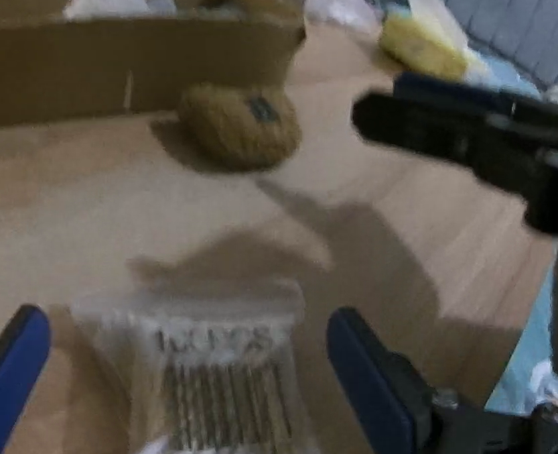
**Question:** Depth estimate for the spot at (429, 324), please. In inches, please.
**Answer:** 7.9

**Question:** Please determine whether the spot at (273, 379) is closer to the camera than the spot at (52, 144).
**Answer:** yes

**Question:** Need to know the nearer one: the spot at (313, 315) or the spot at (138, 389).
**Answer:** spot at (138, 389)

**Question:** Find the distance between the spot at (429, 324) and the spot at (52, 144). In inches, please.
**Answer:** 8.8

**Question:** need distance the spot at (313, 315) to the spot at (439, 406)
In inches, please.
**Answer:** 4.2

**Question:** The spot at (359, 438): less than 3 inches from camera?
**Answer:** no

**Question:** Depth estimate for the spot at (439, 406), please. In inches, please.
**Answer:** 3.1

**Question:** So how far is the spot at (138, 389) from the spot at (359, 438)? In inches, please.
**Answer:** 3.7

